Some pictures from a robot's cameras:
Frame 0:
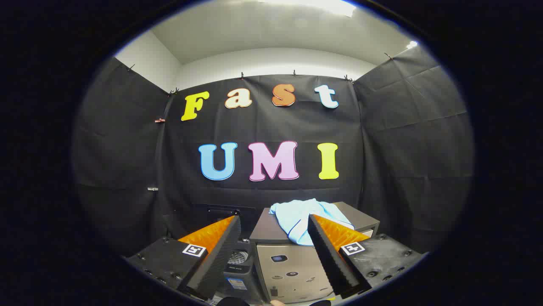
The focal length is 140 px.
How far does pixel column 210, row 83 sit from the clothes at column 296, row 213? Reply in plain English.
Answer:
Measured point to point, the clothes at column 296, row 213 and pixel column 210, row 83 are 150.8 centimeters apart.
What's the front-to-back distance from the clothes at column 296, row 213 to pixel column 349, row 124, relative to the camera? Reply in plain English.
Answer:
The range offset of pixel column 349, row 124 beyond the clothes at column 296, row 213 is 55.0 centimeters.
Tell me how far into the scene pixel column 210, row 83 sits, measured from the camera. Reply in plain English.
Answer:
The camera is separated from pixel column 210, row 83 by 111.9 centimeters.
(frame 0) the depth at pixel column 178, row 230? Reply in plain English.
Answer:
Pixel column 178, row 230 has a depth from the camera of 89.0 centimeters.
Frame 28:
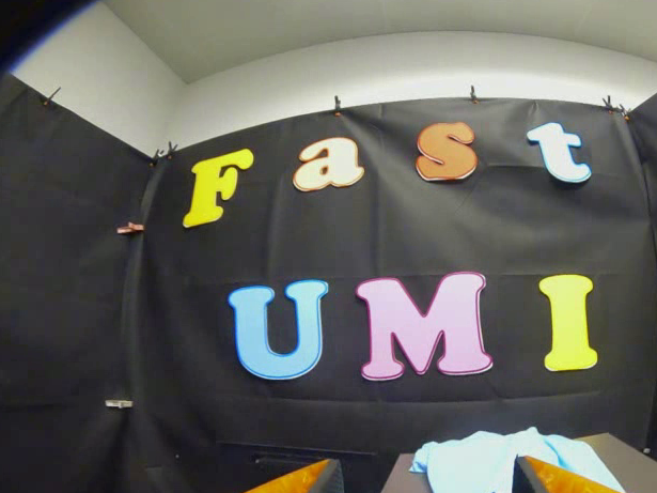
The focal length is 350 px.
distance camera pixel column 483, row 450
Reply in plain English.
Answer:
In this image, the depth of pixel column 483, row 450 is roughly 38.2 centimeters.
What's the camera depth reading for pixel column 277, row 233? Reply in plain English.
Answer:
The range from the camera to pixel column 277, row 233 is 113.6 centimeters.
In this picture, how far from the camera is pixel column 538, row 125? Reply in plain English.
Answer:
By my estimate, pixel column 538, row 125 is 101.3 centimeters from the camera.
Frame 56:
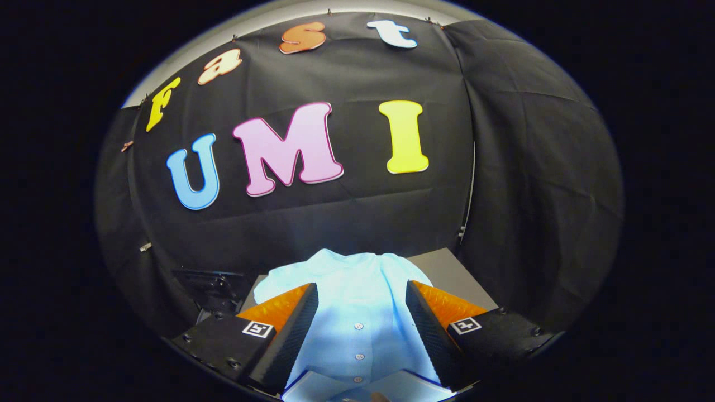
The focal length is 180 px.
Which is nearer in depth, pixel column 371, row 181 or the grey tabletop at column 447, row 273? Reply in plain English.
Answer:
Depth-wise, of pixel column 371, row 181 and the grey tabletop at column 447, row 273, the nearer is the grey tabletop at column 447, row 273.
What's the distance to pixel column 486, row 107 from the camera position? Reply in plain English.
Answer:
From the lens, pixel column 486, row 107 is about 47.9 centimeters away.
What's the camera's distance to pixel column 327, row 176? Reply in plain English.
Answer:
Along the camera's viewing axis, pixel column 327, row 176 is 58.5 centimeters out.
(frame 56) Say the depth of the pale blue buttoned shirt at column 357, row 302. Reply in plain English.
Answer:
The pale blue buttoned shirt at column 357, row 302 is at a depth of 22.2 centimeters.
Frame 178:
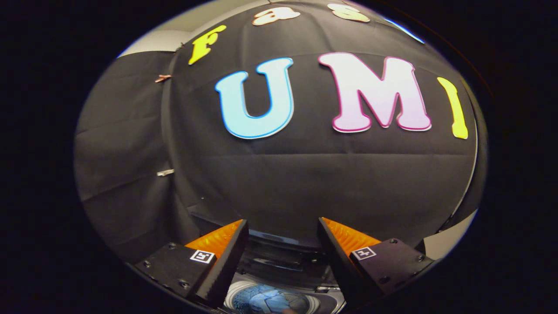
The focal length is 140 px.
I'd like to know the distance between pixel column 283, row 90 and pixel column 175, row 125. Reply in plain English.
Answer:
The segment joining pixel column 283, row 90 and pixel column 175, row 125 has a length of 70.0 centimeters.
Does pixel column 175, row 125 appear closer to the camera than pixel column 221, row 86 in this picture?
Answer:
No
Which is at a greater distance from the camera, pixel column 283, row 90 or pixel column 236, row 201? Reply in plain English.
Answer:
Of pixel column 283, row 90 and pixel column 236, row 201, the one with the larger depth is pixel column 236, row 201.
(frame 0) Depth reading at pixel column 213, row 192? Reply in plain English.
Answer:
The camera sees pixel column 213, row 192 at a depth of 95.6 centimeters.
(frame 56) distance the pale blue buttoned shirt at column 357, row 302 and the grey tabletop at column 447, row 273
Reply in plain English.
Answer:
As the crow flies, the pale blue buttoned shirt at column 357, row 302 to the grey tabletop at column 447, row 273 is 15.8 centimeters.
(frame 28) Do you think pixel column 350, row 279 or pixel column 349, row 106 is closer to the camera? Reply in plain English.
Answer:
Looking at pixel column 350, row 279 and pixel column 349, row 106, what sits nearer the lens is pixel column 350, row 279.
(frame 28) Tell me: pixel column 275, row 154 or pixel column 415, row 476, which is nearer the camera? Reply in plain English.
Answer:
Checking pixel column 275, row 154 against pixel column 415, row 476, the one with less depth is pixel column 415, row 476.
